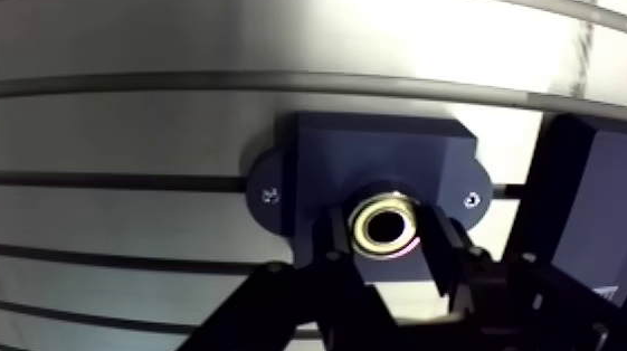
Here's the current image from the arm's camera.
**Question:** Estimate the camera's range to the spot at pixel x=471, y=49. In metres, please.
**Answer:** 0.177 m

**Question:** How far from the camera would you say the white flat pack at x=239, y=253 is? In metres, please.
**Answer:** not in frame

**Question:** What's the camera's distance to the dark blue housing at x=376, y=160? In metres, please.
**Answer:** 0.173 m

